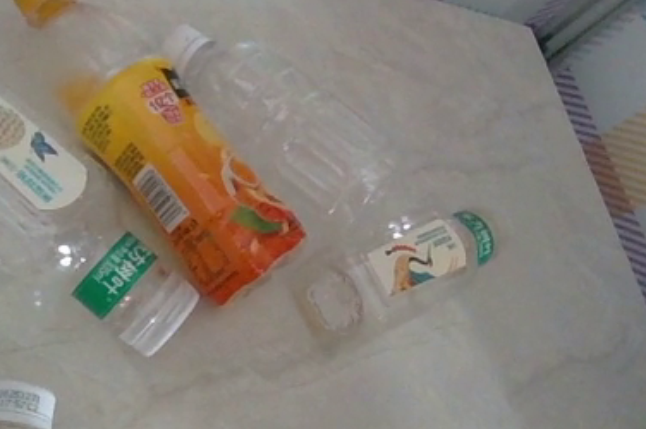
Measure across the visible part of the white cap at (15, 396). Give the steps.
True size ≈ 1.6 cm
Opposite edges: (12, 423), (18, 382)
Size in pixels = √((18 − 12)² + (423 − 382)²) = 41 px
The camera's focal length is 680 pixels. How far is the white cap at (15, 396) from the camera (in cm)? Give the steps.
Depth = focal length × true size ÷ size in pixels = 680 × 1.6 ÷ 41 = 26.5 cm
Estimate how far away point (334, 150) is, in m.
0.377
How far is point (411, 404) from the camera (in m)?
0.410
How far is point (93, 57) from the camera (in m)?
0.346
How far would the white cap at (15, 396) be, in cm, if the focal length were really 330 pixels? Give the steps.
Depth = focal length × true size ÷ size in pixels = 330 × 1.6 ÷ 41 = 12.9 cm
